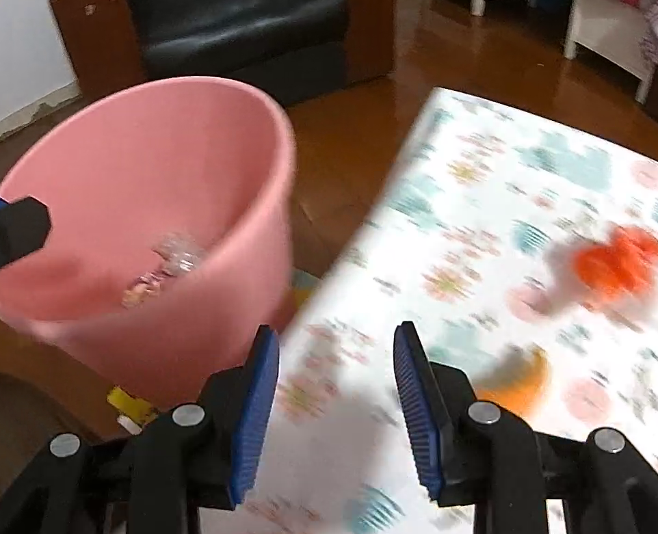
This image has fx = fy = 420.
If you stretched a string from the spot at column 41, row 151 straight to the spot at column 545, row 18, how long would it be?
Approximately 212.3 cm.

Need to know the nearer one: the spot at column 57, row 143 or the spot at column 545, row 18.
It's the spot at column 57, row 143.

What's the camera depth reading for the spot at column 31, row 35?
Roughly 115.9 cm.

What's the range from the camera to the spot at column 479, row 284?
I'd estimate 20.6 cm.

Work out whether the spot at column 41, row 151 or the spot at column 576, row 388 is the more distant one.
The spot at column 41, row 151, it's more distant.

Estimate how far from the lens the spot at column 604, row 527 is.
It's about 4.8 cm away.

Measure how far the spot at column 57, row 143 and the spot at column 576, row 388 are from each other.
About 38.5 cm.

